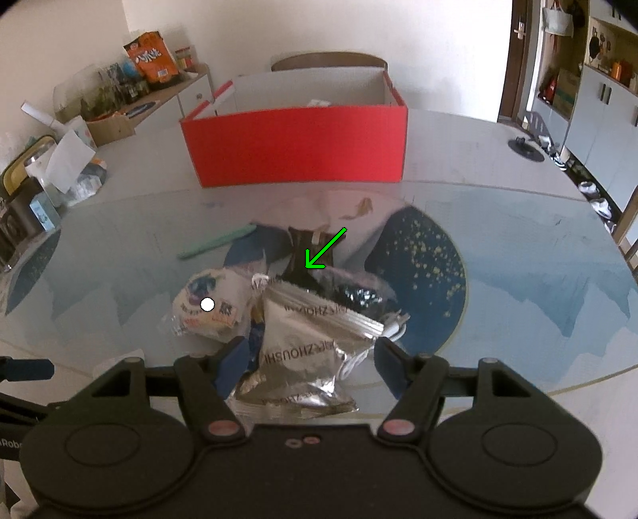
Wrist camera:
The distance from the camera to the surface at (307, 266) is 251 millimeters.
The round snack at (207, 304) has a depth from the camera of 208 millimeters.
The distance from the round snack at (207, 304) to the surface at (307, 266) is 89 millimeters.
